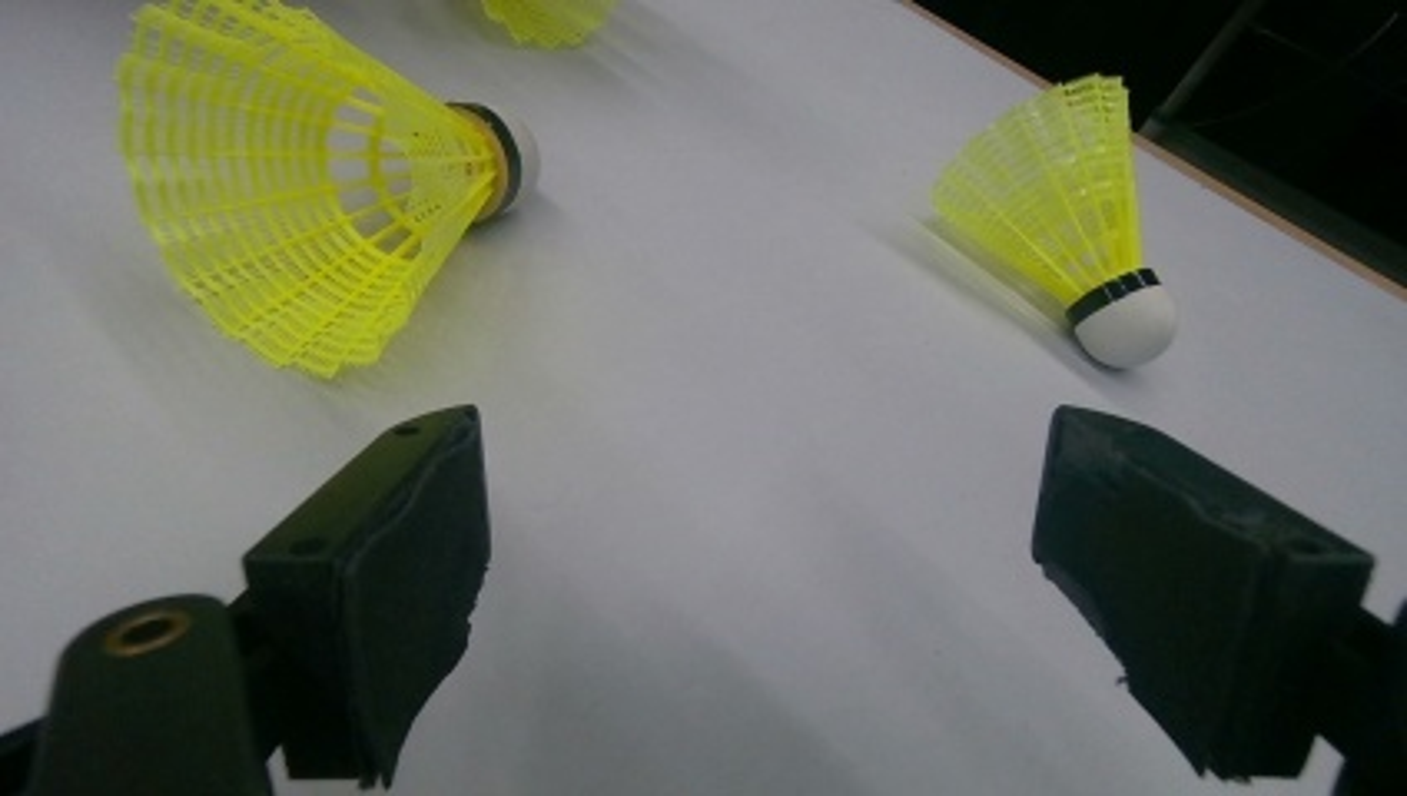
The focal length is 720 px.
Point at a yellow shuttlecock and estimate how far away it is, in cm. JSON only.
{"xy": [320, 177], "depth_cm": 15.2}
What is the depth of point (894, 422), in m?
0.178
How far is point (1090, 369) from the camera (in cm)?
21.9
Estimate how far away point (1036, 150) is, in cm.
21.1
